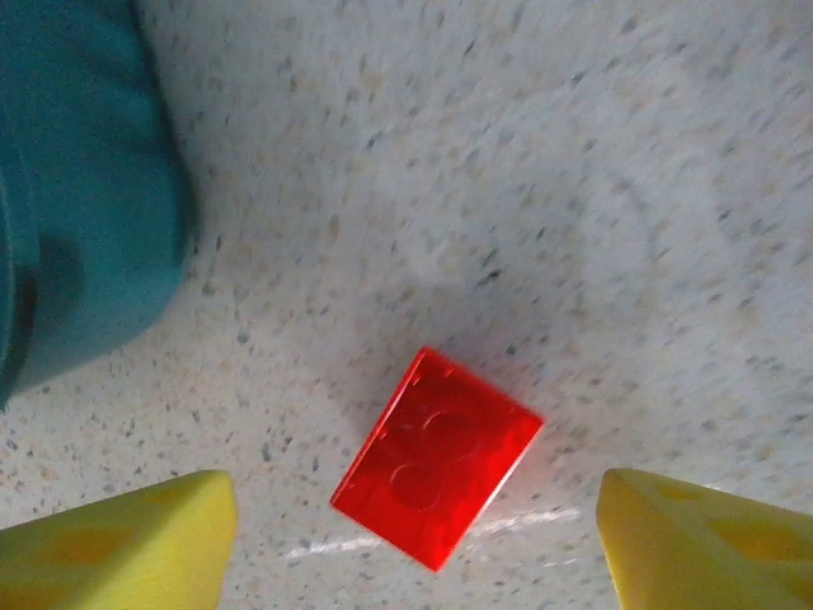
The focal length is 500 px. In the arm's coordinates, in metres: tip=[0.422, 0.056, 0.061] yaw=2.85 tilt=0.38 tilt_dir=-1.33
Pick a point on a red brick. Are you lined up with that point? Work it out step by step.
Red brick: at (438, 459)
Where the gripper would land: (434, 446)
Error right in the image ≈ 0.001 m
Error up in the image ≈ -0.003 m
Image right, in the arm's axes = (cos(yaw), sin(yaw)) = (cos(2.85), sin(2.85)) = (-0.958, 0.287)
Image up, in the arm's axes = (-sin(yaw), cos(yaw)) = (-0.287, -0.958)
Move = error right · image right + error up · image up = 0.001 · (-0.958, 0.287) + (-0.003) · (-0.287, -0.958) = (0.000, 0.003) m
New position = tip + move = (0.422, 0.056) + (0.000, 0.003) = (0.422, 0.059) m
Distance to move = √(0.000² + 0.003²) = 0.003 m
Lined up (within 0.02 m)? 0.003 < 0.02, so yes
